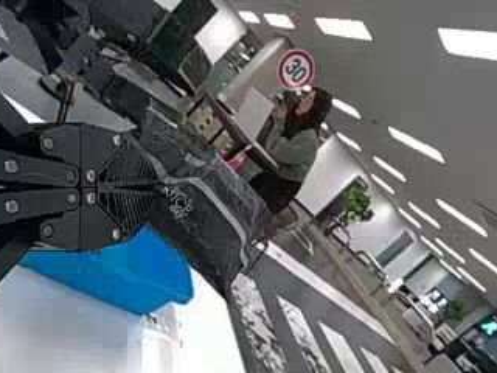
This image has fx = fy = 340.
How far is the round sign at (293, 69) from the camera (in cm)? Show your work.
Real span ≈ 40.5 cm
Endpoints: (278, 75), (313, 63)
Apparent span = sqrt((313 - 278)^2 + (75 - 63)^2) = 37 px
Distance = focal length * real span / apparent span = 340 * 40.5 / 37 = 372.2 cm
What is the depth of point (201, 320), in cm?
58.3
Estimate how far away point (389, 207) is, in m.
7.370
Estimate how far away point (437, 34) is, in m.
2.920
